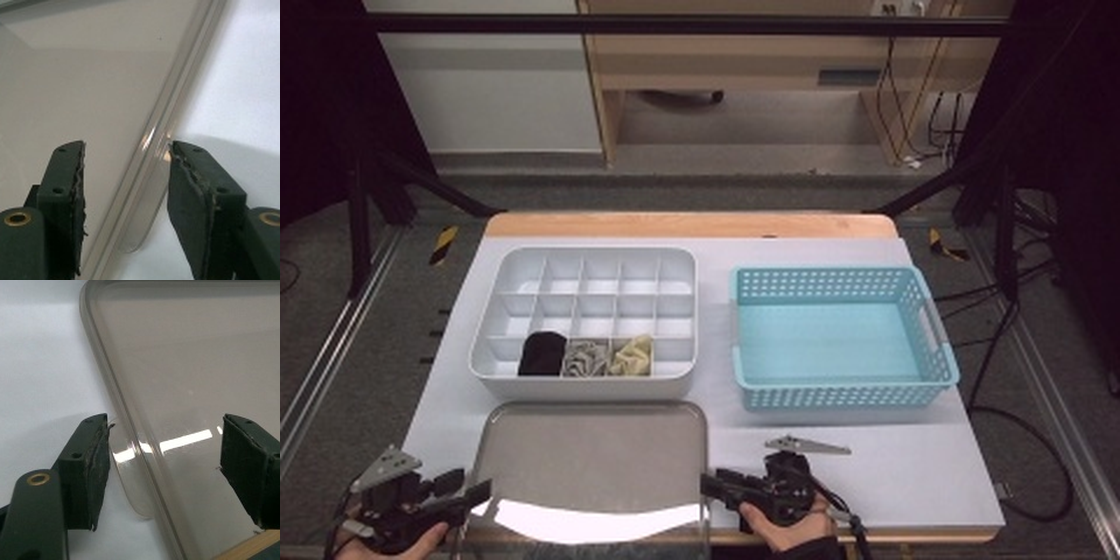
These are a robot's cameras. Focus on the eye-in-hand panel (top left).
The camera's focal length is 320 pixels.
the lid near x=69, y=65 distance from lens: 19.0 centimetres
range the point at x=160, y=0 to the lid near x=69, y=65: 6.4 centimetres
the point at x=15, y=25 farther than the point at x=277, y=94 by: 16.2 centimetres
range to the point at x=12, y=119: 20.7 centimetres
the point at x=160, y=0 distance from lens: 16.2 centimetres
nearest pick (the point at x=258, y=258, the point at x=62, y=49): the point at x=258, y=258
